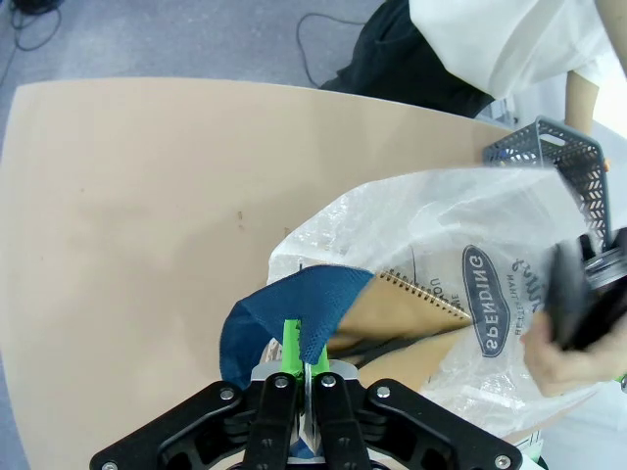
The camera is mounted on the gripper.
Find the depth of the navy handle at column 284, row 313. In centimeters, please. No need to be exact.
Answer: 15 cm
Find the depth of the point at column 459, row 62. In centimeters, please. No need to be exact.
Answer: 50 cm
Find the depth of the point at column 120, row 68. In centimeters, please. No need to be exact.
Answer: 108 cm
